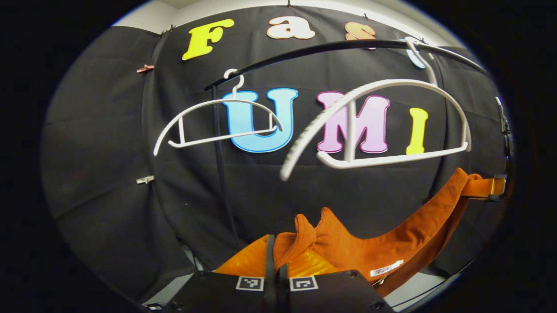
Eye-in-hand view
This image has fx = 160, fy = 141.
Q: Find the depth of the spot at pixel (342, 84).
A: 629mm
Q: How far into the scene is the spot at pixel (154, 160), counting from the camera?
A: 702mm
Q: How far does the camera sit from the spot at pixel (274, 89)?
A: 653mm
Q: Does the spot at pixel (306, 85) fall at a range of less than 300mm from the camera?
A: No
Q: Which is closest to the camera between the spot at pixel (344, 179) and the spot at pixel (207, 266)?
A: The spot at pixel (344, 179)
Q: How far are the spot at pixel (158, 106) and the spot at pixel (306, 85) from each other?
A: 802mm
